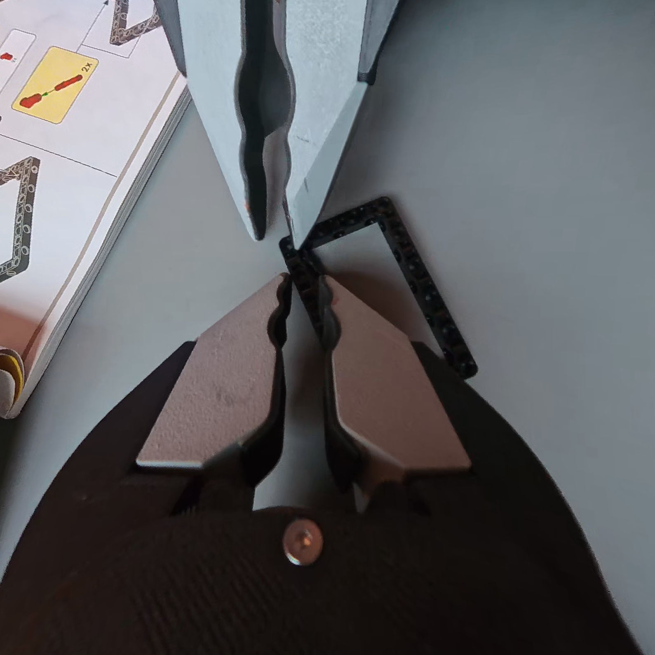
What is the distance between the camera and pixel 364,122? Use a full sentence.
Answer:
In camera coordinates, pixel 364,122 has a depth of 6.5 inches.
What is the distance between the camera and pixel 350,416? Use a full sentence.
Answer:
In camera coordinates, pixel 350,416 has a depth of 3.0 inches.
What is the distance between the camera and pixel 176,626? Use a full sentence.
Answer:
In camera coordinates, pixel 176,626 has a depth of 1.7 inches.
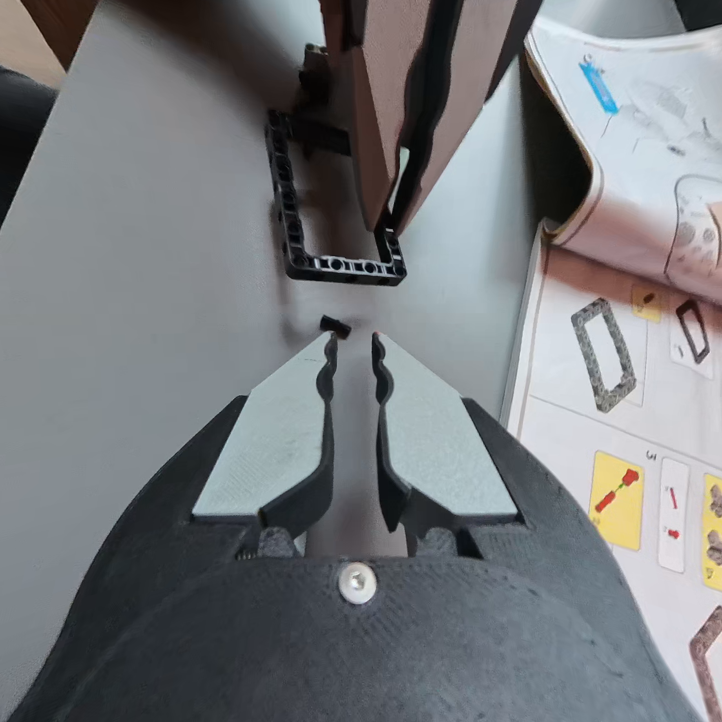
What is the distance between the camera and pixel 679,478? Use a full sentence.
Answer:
In camera coordinates, pixel 679,478 has a depth of 6.8 inches.
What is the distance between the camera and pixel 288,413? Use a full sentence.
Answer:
In camera coordinates, pixel 288,413 has a depth of 3.5 inches.
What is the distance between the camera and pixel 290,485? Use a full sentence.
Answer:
In camera coordinates, pixel 290,485 has a depth of 2.7 inches.
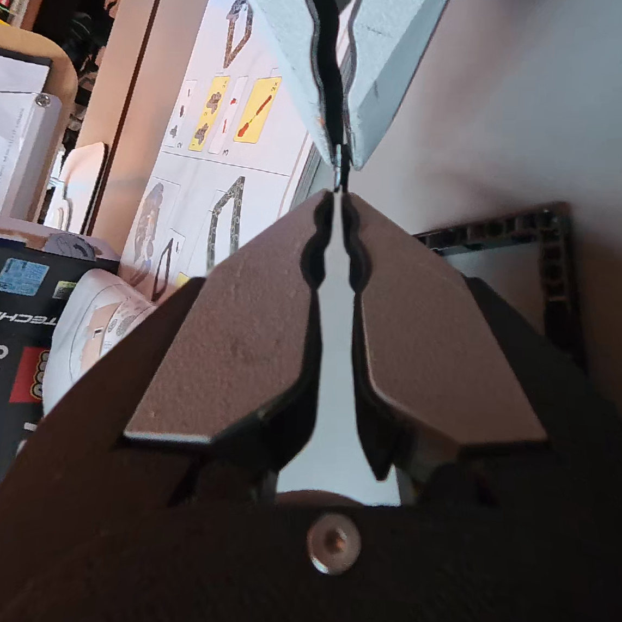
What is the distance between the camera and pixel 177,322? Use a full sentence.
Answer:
In camera coordinates, pixel 177,322 has a depth of 3.5 inches.
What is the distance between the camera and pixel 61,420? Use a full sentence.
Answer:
In camera coordinates, pixel 61,420 has a depth of 2.9 inches.
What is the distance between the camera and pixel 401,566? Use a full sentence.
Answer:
In camera coordinates, pixel 401,566 has a depth of 2.1 inches.
